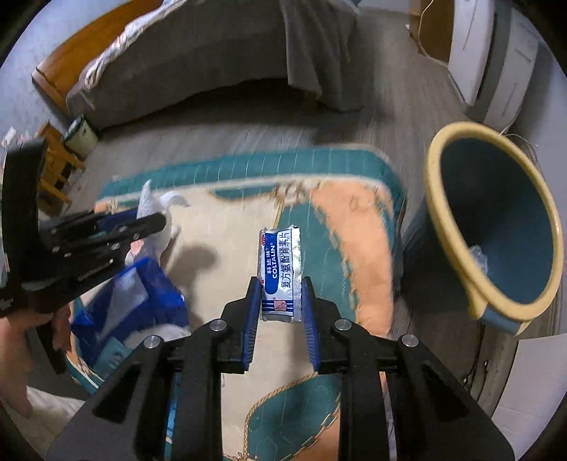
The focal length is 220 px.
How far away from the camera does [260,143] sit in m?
0.615

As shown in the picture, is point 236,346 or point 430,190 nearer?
point 236,346

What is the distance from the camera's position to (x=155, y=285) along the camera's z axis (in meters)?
0.173

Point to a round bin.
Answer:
(496, 227)

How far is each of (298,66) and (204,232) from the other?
454 millimetres

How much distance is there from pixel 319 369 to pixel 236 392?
0.153 m

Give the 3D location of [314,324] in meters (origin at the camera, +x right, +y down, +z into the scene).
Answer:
(0.013, 0.037, 0.082)

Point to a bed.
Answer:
(198, 71)

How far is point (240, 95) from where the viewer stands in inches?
30.25

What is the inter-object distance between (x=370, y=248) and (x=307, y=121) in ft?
1.834

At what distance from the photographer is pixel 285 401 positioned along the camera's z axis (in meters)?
0.149

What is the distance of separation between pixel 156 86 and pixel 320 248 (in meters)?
0.948

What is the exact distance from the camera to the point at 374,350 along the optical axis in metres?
0.062

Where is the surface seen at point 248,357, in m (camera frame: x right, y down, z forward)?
(-0.012, 0.045, 0.068)

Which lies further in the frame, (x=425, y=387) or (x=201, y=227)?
(x=201, y=227)

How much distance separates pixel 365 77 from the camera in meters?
0.681

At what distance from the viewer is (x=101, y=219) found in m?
0.158

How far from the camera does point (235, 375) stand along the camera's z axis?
170 mm

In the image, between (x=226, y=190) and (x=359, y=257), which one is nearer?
(x=359, y=257)
